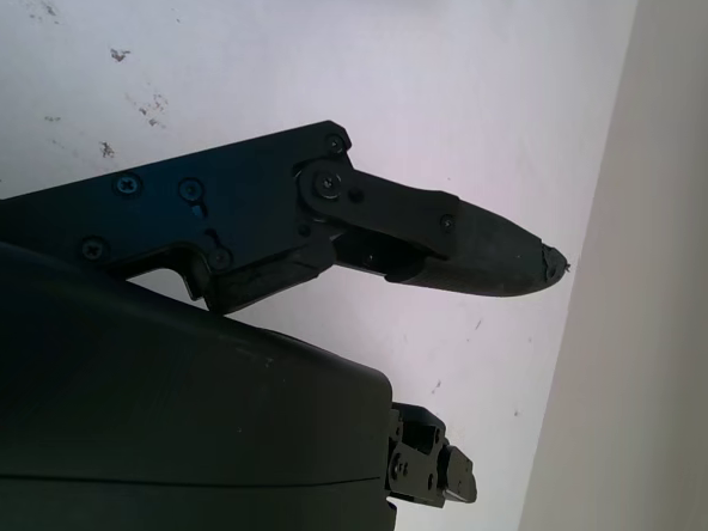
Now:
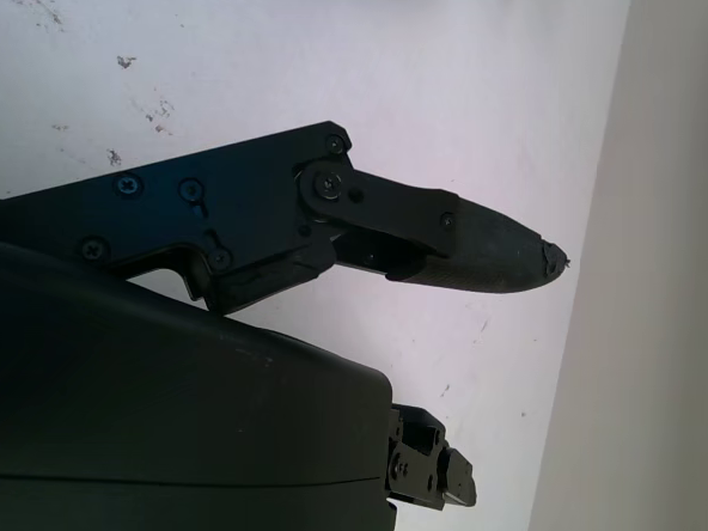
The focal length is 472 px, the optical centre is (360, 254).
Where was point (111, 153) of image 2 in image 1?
[104, 145]
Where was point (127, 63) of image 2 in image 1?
[121, 57]
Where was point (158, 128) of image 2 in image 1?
[152, 121]
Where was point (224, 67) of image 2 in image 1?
[219, 62]
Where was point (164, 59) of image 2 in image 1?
[159, 52]
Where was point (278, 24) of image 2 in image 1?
[274, 19]
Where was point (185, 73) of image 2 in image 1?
[180, 67]
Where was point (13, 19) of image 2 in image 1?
[7, 11]
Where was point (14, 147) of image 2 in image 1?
[7, 138]
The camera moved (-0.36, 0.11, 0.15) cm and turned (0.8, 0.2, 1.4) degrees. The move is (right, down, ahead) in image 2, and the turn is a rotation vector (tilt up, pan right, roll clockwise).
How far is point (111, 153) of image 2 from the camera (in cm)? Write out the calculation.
Match in image 1: (104, 145)
Lens distortion: small
Without the rotation = (104, 145) rotated by (-0.8, -0.2, -1.4) degrees = (100, 158)
Parallax in x = 100 - 111 = -11 px
Pixels from centre = 100 - 360 = -260 px
Depth = (focal length * move right - pixels from centre * move ahead) / parallax = (472 * (-0.36) - (-260) * 0.15) / (-11) = (-169.92 - (-39)) / (-11) = -130.92 / (-11) = 11.9 cm
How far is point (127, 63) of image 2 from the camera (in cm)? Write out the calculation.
Match in image 1: (121, 57)
Lens distortion: small
Without the rotation = (121, 57) rotated by (-0.8, -0.2, -1.4) degrees = (116, 70)
Parallax in x = 116 - 127 = -11 px
Pixels from centre = 116 - 360 = -244 px
Depth = (focal length * move right - pixels from centre * move ahead) / parallax = (472 * (-0.36) - (-244) * 0.15) / (-11) = (-169.92 - (-36.6)) / (-11) = -133.32 / (-11) = 12.1 cm
